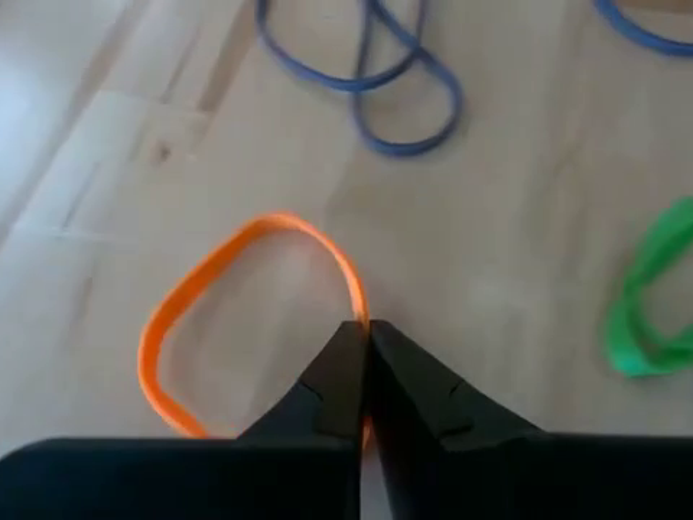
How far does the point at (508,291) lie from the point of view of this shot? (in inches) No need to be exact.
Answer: 4 in
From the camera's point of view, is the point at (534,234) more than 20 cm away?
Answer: No
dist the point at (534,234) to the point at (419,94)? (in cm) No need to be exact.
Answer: 5 cm
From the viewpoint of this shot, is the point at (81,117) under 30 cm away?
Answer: Yes
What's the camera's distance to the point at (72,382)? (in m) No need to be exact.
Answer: 0.11 m
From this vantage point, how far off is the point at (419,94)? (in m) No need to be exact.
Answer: 0.13 m
